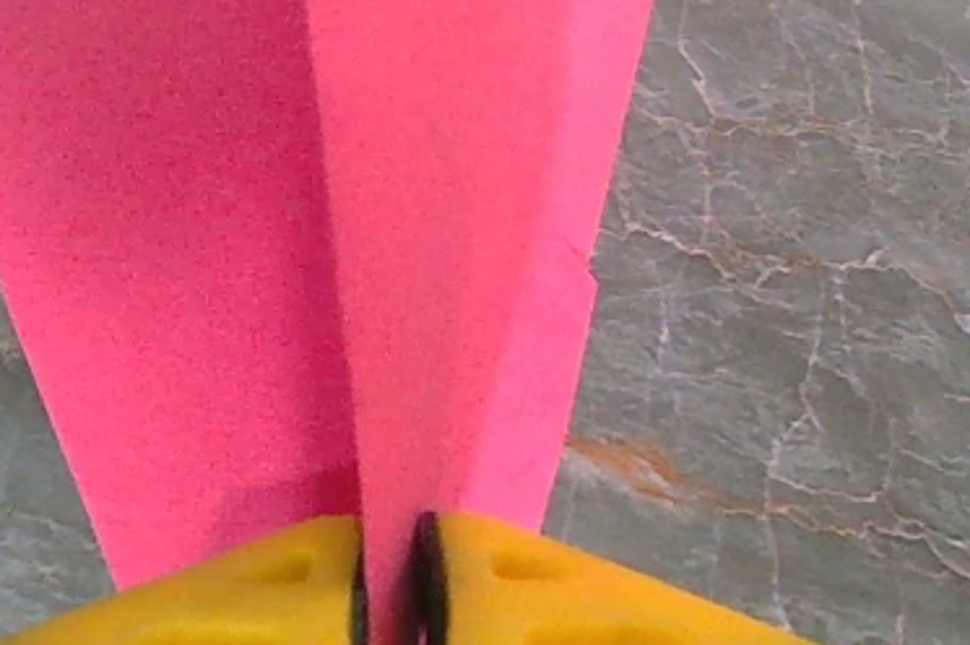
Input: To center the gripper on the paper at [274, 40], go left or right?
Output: Left
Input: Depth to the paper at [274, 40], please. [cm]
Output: 12.5 cm
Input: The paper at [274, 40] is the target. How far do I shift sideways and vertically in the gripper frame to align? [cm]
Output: 1.6 cm to the left and 3.3 cm up
